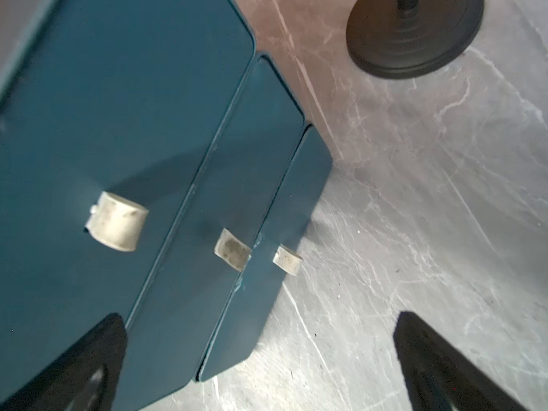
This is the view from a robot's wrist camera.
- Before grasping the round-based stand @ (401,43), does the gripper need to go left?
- No
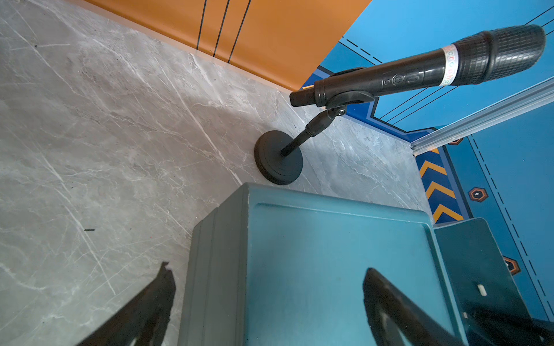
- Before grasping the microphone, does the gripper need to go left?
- No
